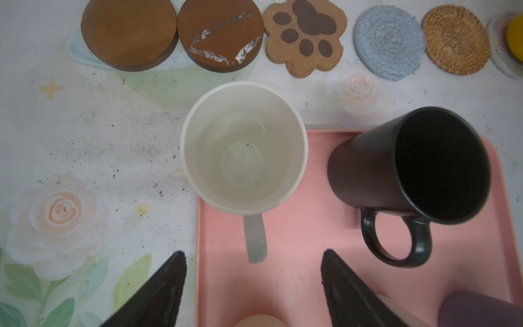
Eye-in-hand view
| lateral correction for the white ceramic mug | Left. |
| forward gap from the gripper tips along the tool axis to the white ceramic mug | 14 cm. |
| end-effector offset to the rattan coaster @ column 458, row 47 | 30 cm to the right; 10 cm up; 25 cm forward. |
